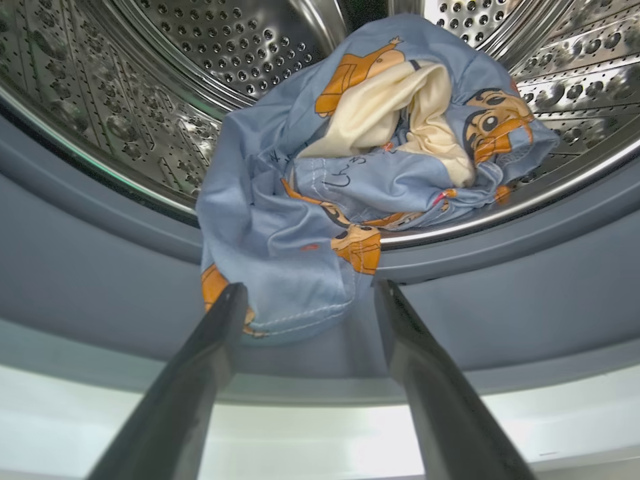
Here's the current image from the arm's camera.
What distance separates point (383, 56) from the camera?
16.5 cm
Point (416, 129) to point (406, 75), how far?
3.0 cm
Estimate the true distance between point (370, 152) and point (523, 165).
8.2 cm
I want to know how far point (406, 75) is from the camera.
15.8 cm
